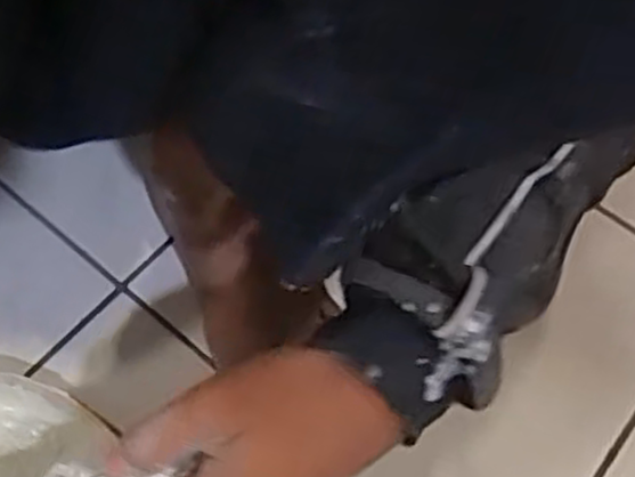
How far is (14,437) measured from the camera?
468mm

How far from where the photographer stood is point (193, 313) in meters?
0.557

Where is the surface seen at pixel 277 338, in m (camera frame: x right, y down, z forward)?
(-0.029, 0.063, 0.537)

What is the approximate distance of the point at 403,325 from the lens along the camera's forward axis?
13.79 inches

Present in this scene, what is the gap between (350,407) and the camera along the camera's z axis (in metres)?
0.351

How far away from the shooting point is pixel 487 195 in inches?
14.70

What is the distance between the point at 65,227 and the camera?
0.563 meters

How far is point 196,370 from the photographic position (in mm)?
537

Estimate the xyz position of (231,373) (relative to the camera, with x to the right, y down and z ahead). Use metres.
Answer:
(-0.038, 0.057, 0.355)

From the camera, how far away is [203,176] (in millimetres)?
531

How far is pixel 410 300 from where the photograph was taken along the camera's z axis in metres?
0.352
